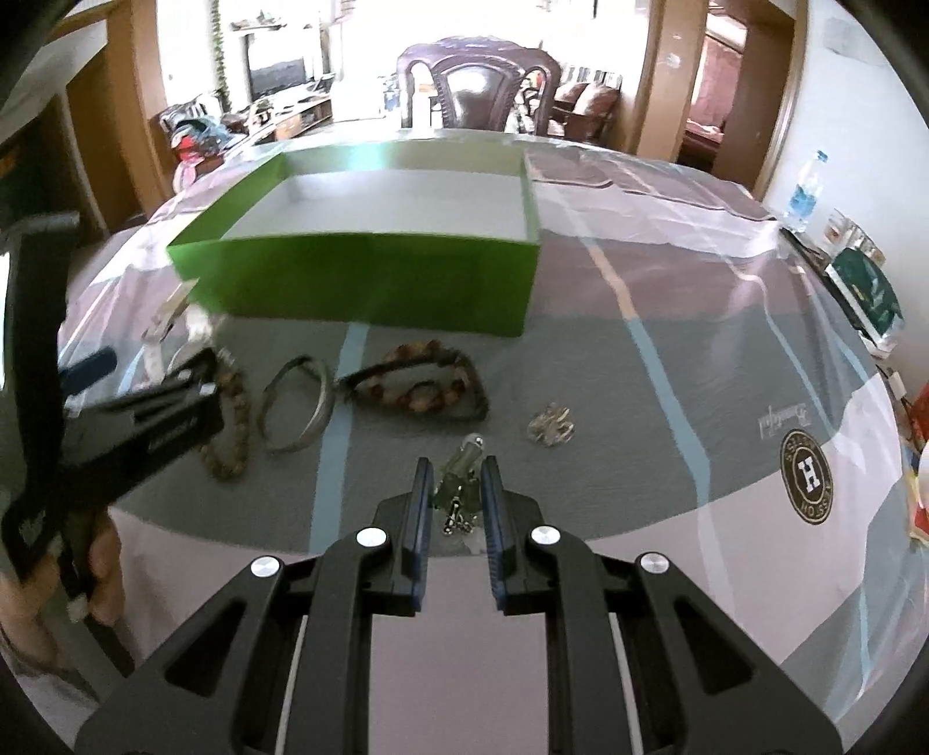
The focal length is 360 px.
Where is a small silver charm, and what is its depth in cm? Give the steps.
Location: (550, 428)
Edge pixels: (540, 413), (565, 442)
Size in pixels = √((565 − 540)² + (442 − 413)²) = 38 px
True size ≈ 2.2 cm
Distance from the camera = focal length × true size ÷ size in pixels = 360 × 2.2 ÷ 38 = 20.8 cm
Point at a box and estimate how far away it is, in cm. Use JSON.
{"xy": [434, 255], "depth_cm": 19.3}
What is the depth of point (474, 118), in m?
0.80
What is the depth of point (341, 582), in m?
0.06
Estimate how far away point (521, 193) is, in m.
0.33
